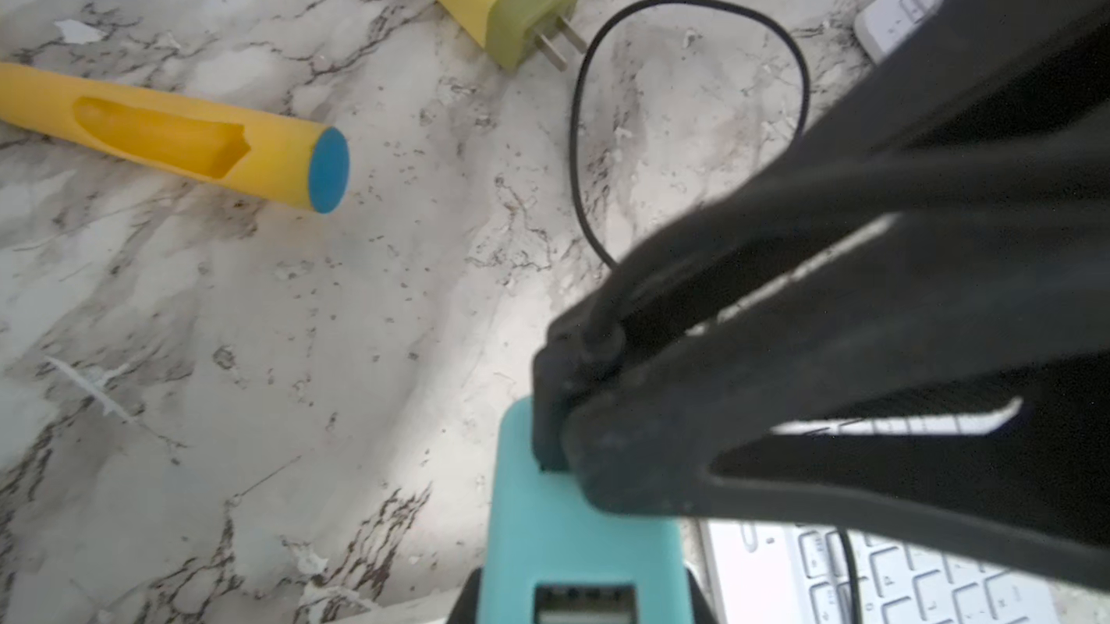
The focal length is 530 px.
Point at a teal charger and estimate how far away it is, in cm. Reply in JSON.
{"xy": [574, 553], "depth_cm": 6.7}
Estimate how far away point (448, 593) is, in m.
0.168
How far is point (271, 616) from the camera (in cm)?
15.6
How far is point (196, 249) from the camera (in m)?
0.173
